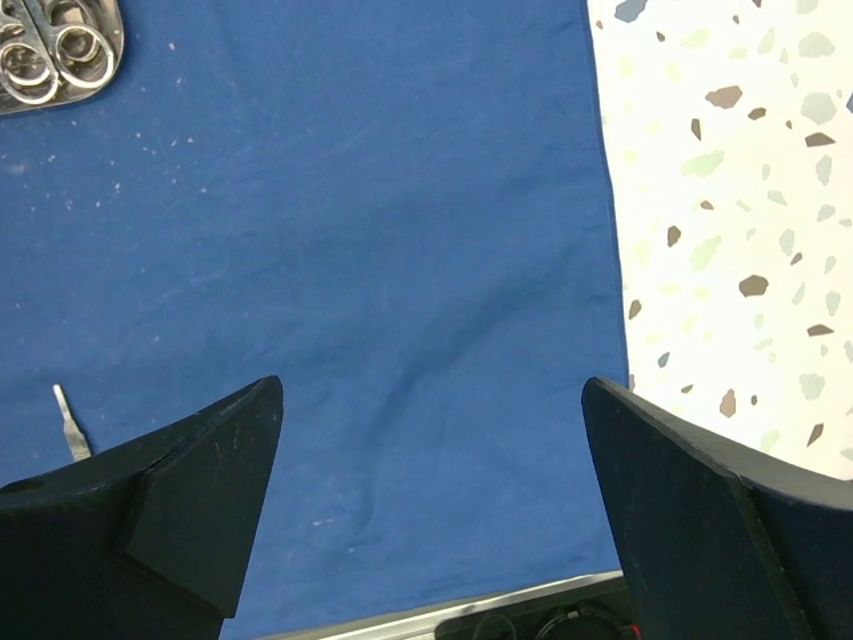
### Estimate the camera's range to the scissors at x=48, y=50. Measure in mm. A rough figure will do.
249

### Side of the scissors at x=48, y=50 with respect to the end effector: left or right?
left

